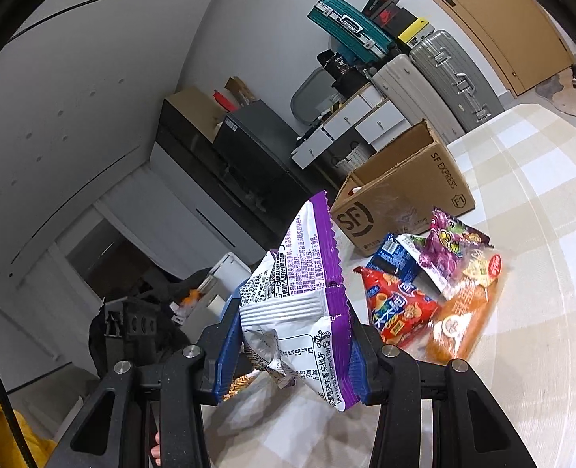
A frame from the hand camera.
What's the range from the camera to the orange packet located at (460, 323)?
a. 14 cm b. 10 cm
a
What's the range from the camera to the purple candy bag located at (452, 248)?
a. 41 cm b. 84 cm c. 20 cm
c
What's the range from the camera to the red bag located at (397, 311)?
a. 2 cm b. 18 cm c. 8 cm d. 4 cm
b
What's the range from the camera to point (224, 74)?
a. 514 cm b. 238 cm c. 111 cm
b
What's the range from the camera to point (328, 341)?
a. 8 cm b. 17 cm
a
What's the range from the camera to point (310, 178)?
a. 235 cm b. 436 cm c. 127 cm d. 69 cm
a
